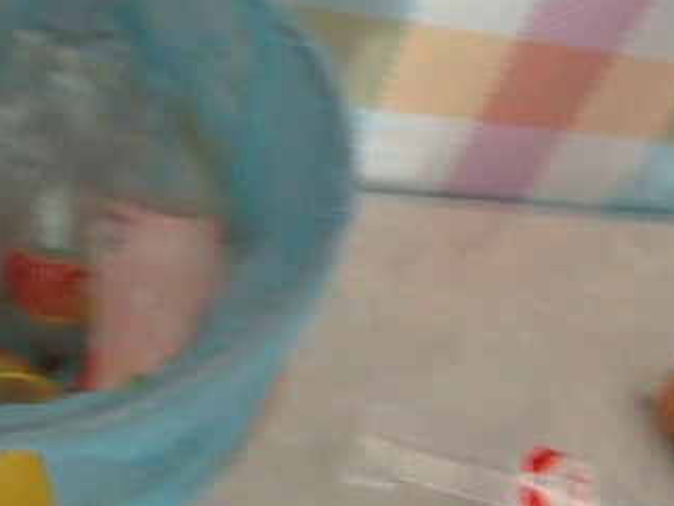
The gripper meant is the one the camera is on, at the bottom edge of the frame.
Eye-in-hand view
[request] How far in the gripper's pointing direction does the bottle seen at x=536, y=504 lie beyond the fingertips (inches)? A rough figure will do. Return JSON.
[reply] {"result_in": 11}
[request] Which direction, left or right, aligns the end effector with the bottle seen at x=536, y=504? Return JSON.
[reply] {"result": "right"}
